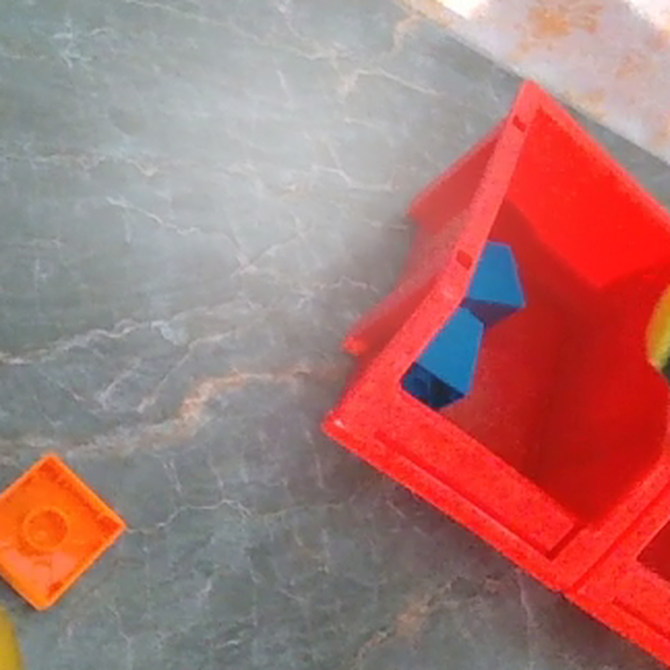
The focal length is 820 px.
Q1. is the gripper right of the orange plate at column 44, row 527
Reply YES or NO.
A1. YES

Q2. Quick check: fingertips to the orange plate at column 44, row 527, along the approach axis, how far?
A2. Approx. 12 cm

